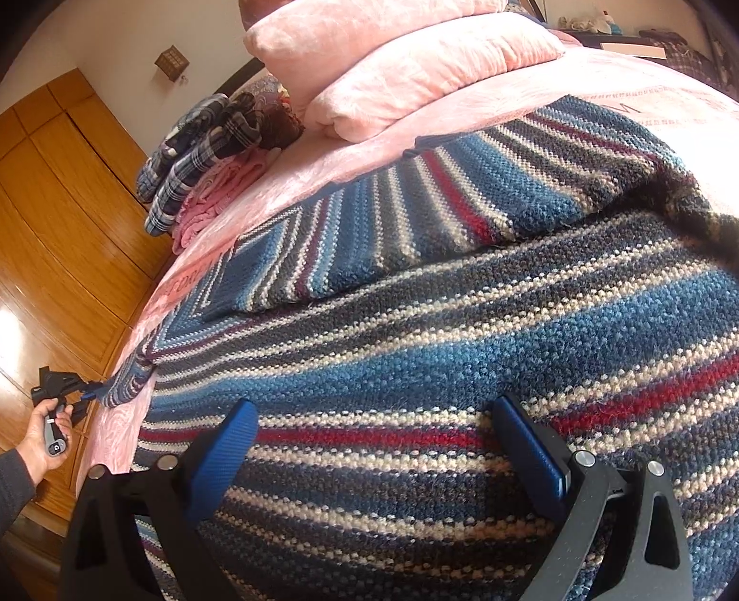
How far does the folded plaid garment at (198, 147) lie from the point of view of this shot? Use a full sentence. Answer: The range from the camera to the folded plaid garment at (198, 147) is 677 mm.
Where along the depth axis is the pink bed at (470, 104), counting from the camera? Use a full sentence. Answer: The range from the camera to the pink bed at (470, 104) is 361 mm.
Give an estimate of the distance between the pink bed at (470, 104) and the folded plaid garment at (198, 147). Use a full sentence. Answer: The direct distance between the pink bed at (470, 104) and the folded plaid garment at (198, 147) works out to 750 mm.
